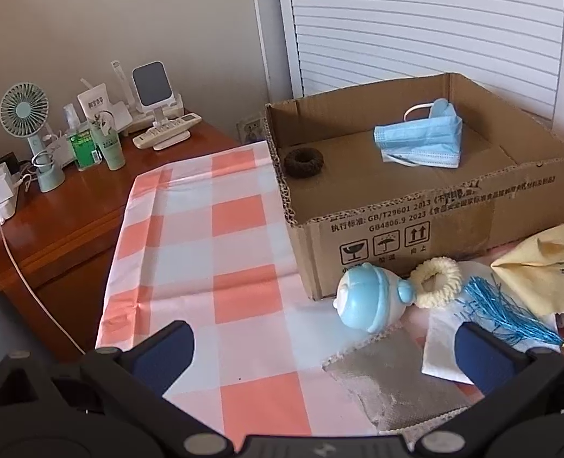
Can you tell me which is farther away, the blue face mask at (421, 142) or the yellow cloth at (557, 267)?
blue face mask

Can you tell me which is farther away, the wooden nightstand at (74, 218) or the blue round toy at (367, 305)?
wooden nightstand

Can you tell me which is farther away, the surface at (179, 339) or the surface at (72, 27)?
surface at (72, 27)

Can you tell me which is farther away, the cardboard box at (438, 218) or the small fan at (25, 120)?
small fan

